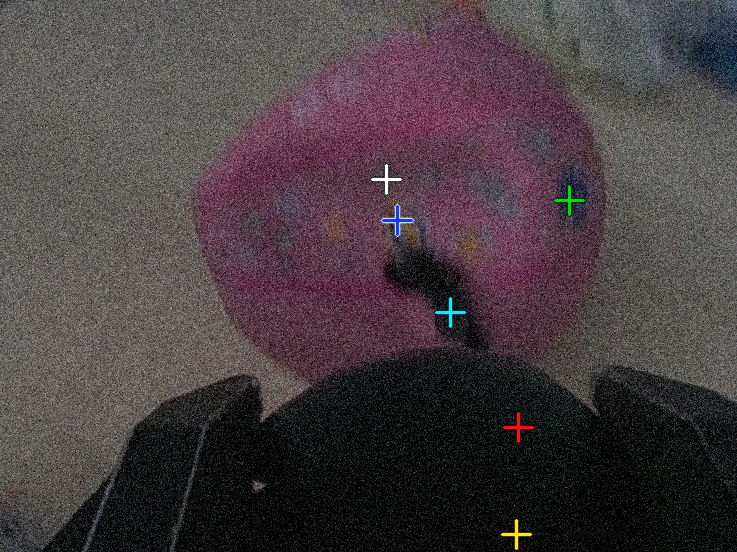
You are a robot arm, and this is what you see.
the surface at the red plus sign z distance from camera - 8.5 centimeters.
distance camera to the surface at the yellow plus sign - 7.5 centimeters.
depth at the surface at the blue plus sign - 30.9 centimeters.
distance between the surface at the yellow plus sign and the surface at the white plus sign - 23.7 centimeters.
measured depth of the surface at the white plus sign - 30.5 centimeters.
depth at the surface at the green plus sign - 29.7 centimeters.
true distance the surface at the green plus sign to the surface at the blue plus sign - 6.3 centimeters.
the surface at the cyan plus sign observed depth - 27.5 centimeters.
